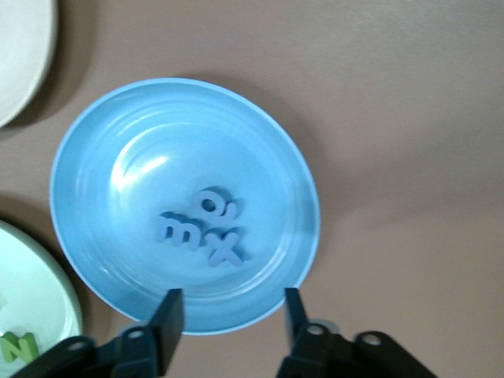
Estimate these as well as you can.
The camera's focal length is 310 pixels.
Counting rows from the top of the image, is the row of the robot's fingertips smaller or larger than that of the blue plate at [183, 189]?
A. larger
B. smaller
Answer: A. larger
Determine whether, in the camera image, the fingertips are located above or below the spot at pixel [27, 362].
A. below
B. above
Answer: B. above
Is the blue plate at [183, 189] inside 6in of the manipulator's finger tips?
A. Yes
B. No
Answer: A. Yes
